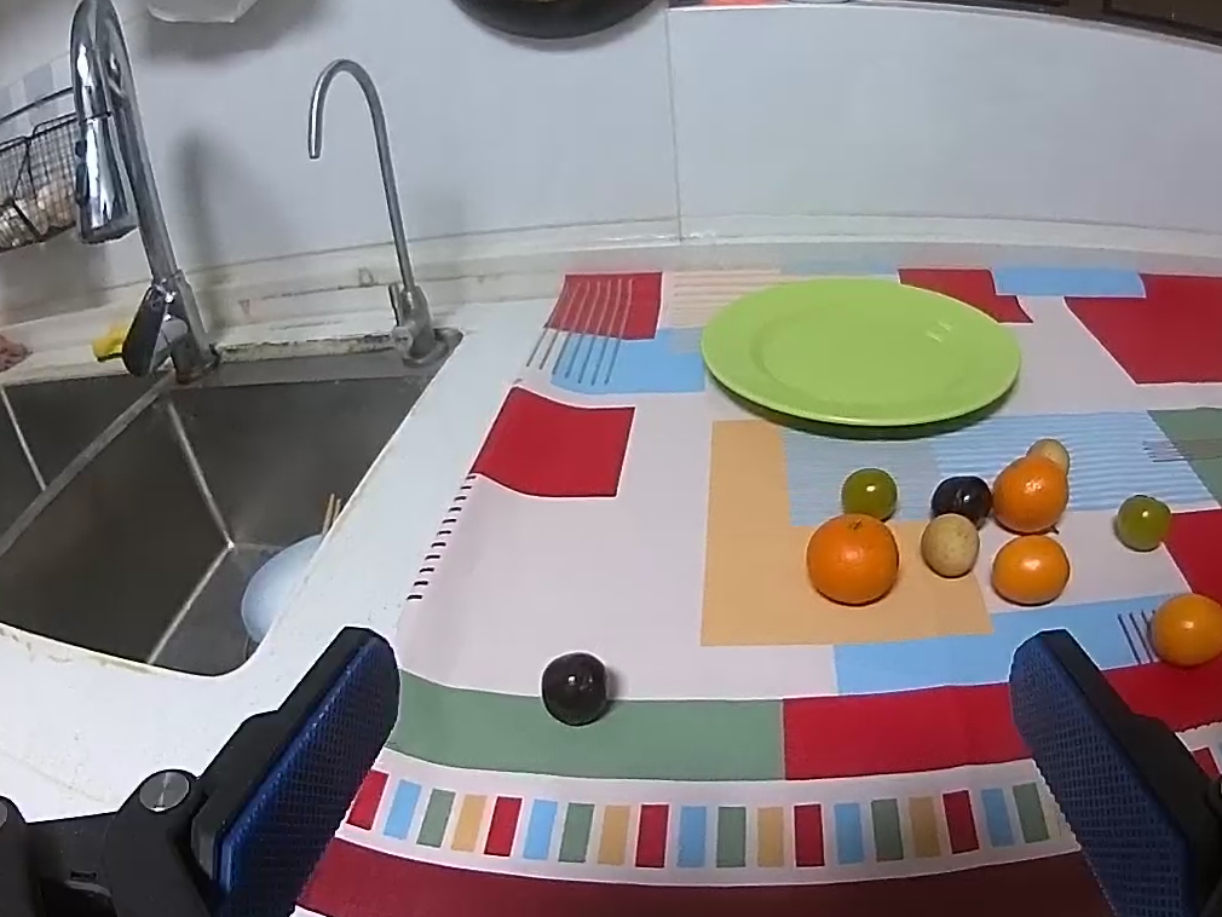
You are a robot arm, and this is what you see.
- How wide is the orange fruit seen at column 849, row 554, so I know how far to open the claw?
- 4.0 centimeters
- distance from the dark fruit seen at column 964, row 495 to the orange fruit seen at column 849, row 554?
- 7.6 centimeters
